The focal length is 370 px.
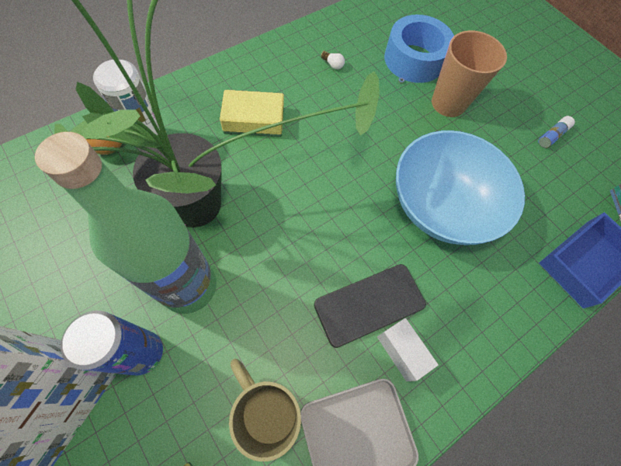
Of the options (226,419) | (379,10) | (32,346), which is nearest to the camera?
(32,346)

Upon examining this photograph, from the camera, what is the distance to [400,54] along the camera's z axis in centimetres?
63.0

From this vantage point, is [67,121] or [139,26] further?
[139,26]

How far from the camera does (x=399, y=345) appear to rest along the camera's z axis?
0.44 meters

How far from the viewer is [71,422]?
0.40 m

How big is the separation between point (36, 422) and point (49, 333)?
5.88 inches

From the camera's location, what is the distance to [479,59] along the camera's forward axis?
1.947 ft

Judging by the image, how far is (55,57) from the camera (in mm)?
1650

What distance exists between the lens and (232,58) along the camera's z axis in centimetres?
66.1

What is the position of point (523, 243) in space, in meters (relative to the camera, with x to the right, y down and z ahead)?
(0.317, 0.016, 0.549)

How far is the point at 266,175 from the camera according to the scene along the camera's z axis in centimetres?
57.0

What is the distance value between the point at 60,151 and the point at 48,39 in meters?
1.99

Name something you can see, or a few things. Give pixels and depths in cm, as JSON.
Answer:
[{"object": "tray", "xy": [588, 262], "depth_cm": 54.0}, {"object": "cup", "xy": [463, 79], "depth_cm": 55.2}, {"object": "battery", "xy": [556, 132], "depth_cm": 60.9}, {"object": "bowl", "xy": [459, 188], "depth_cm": 57.6}]

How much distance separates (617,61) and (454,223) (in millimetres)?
520

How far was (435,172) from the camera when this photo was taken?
1.901 feet

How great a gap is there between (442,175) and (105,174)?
0.48 meters

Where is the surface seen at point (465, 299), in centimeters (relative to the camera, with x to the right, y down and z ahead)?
(21.4, 9.2, 51.0)

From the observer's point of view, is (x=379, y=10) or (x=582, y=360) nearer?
(x=379, y=10)
